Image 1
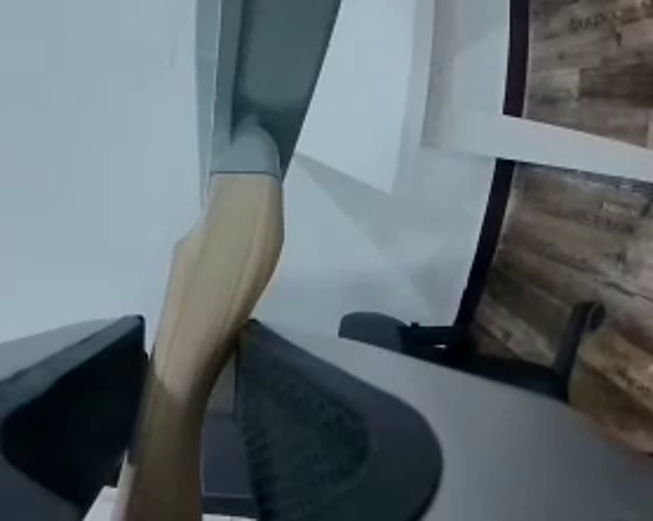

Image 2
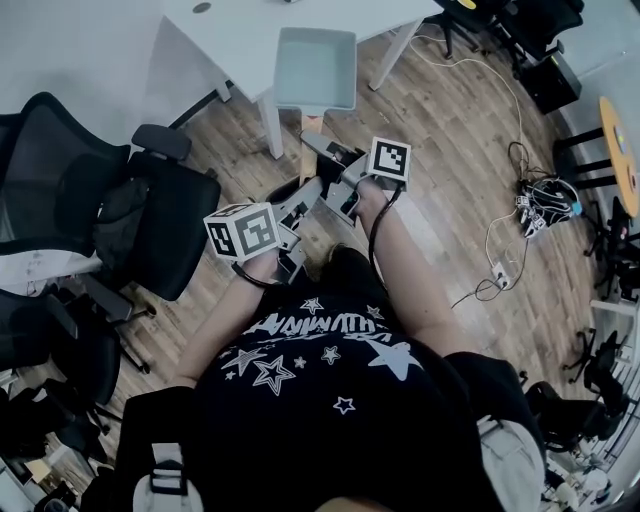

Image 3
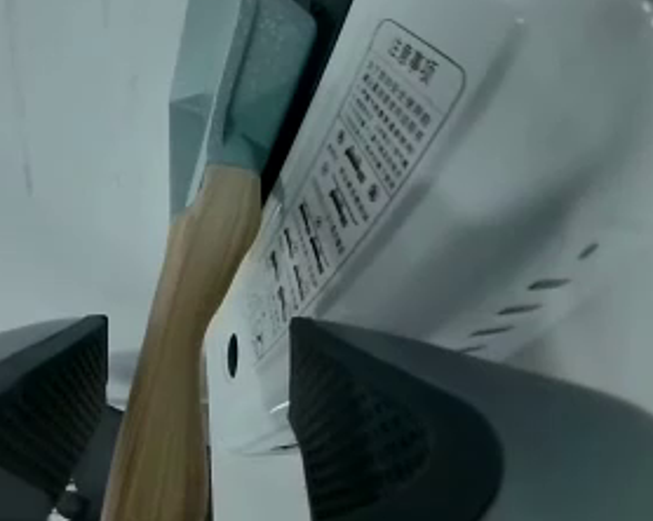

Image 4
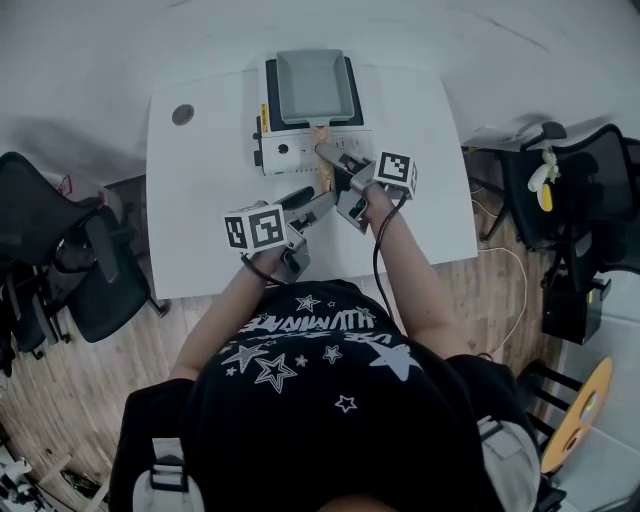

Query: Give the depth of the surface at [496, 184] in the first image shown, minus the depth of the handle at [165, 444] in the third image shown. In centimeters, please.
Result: 113.9 cm.
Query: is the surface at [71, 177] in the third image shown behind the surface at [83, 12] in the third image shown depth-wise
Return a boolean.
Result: True
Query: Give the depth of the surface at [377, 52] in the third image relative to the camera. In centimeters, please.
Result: About 9.6 cm.
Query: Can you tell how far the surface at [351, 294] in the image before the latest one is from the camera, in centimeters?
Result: About 11.4 cm.
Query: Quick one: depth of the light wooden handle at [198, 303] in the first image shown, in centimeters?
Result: About 10.3 cm.
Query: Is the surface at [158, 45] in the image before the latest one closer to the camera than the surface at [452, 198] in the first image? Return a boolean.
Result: True
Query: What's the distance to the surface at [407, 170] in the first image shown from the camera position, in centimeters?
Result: About 36.8 cm.
